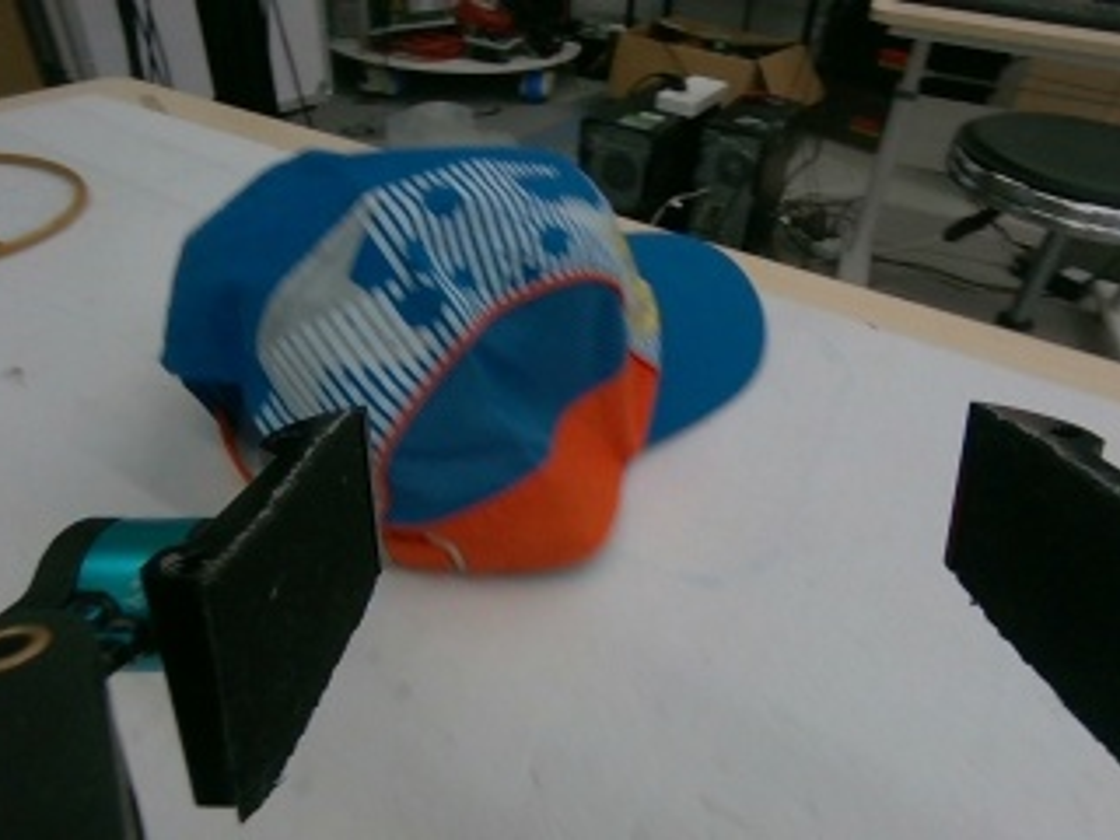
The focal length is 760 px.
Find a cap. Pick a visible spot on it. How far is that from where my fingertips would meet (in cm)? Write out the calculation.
Where the fingertips would meet: pixel (645, 463), depth ≈ 11.2 cm
Cap: pixel (439, 351), depth ≈ 20.4 cm
Forward = object depth - fingertip depth = 20.4 - 11.2 = 9.2 cm
Right of the fingertips ≈ -4.8 cm
Down from the fingertips ≈ -2.4 cm
Distance = sqrt(forward^2 + right^2 + down^2) = sqrt(9.2^2 + (-4.8)^2 + (-2.4)^2) = 10.7 cm
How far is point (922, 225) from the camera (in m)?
2.20
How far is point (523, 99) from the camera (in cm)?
291.5
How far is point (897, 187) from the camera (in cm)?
242.6
